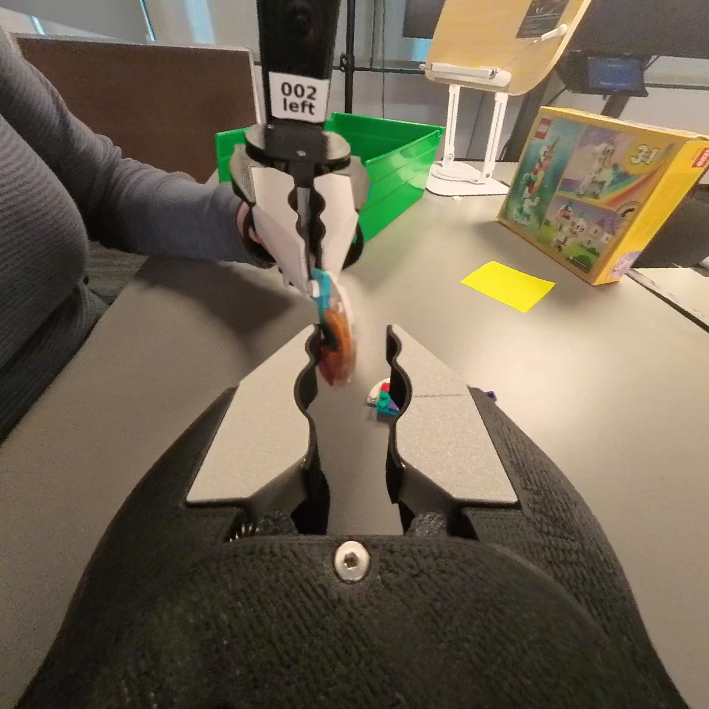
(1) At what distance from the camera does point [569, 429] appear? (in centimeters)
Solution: Approx. 21.0 centimeters.
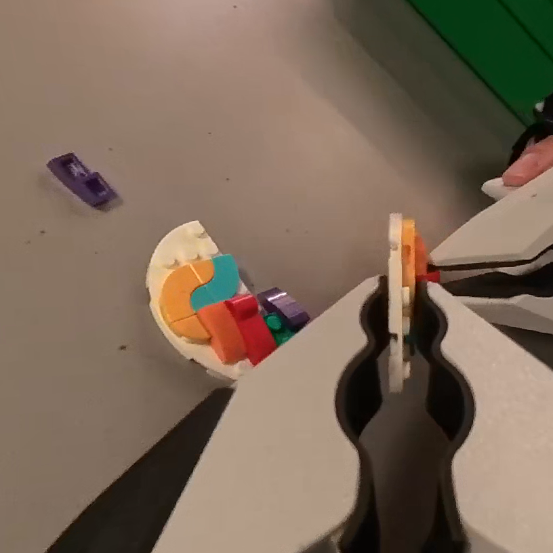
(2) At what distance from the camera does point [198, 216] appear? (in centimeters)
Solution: Approx. 20.0 centimeters.
